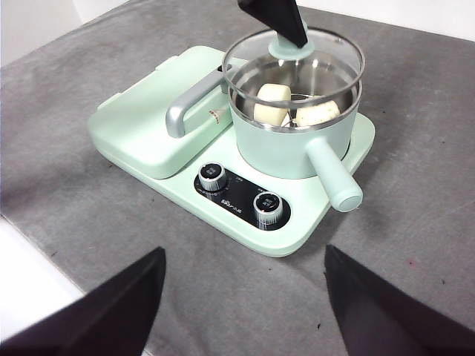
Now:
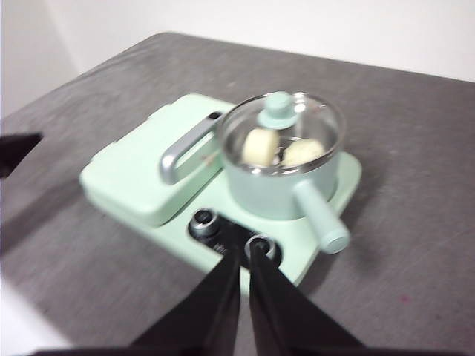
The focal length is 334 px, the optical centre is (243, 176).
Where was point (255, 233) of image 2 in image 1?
[263, 190]
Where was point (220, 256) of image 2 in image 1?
[227, 212]
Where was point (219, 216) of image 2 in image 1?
[226, 171]
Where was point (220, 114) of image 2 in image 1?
[230, 67]
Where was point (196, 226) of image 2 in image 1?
[202, 181]
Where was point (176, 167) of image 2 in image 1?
[183, 119]
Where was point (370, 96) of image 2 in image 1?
[389, 57]
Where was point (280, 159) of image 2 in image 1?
[293, 117]
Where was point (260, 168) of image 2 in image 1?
[272, 124]
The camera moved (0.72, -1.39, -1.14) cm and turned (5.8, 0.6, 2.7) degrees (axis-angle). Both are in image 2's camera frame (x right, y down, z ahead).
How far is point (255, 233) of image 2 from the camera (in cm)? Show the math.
In image 1: (263, 190)
Lens distortion: small
Without the rotation = (263, 190) rotated by (-5.8, -0.6, -2.7) degrees = (261, 223)
Disparity in y = 223 - 233 = -10 px
Pixels from centre = 223 - 176 = 47 px
Depth = (focal length × move down - pixels from centre × move ahead) / disparity = (334 × (-1.39) - 47 × (-1.14)) / (-10) = (-464.26 - (-53.58)) / (-10) = -410.68 / (-10) = 41.1 cm
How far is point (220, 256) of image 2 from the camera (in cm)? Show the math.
In image 1: (227, 212)
Lens distortion: small
Without the rotation = (227, 212) rotated by (-5.8, -0.6, -2.7) degrees = (226, 248)
Disparity in y = 248 - 256 = -8 px, too small to triangulate
Depth by eye ≈ 40.0 cm
